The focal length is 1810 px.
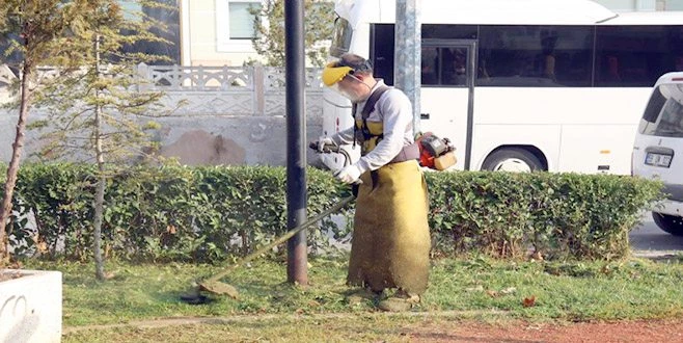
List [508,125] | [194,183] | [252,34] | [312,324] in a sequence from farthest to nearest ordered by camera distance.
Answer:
[252,34] > [508,125] > [194,183] > [312,324]

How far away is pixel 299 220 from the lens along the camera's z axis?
13.4 m

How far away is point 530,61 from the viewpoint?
27734mm

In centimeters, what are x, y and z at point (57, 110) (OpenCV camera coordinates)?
(-210, -45, 1338)

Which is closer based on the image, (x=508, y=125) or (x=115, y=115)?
(x=115, y=115)

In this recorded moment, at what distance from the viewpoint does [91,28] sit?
1280 centimetres

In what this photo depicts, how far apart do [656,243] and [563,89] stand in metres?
7.91

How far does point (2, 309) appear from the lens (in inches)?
375

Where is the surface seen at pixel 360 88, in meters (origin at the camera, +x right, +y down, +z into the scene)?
(0.13, -0.55, 12.17)

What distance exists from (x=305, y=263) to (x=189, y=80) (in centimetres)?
2149

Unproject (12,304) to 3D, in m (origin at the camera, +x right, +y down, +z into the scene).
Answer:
(-1.74, 0.70, 9.62)

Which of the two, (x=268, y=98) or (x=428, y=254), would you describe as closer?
(x=428, y=254)

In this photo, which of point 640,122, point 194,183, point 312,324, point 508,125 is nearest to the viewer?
point 312,324

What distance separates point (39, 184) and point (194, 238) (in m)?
1.38

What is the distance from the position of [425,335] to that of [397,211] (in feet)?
3.77

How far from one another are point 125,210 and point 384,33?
472 inches

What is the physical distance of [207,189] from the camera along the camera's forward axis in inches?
604

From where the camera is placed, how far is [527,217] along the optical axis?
15.7m

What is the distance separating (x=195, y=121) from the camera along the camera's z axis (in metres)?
32.6

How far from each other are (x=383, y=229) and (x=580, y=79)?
52.4 ft

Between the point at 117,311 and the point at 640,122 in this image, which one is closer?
the point at 117,311

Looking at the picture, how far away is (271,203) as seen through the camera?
50.5ft

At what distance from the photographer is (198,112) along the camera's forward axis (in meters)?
32.9
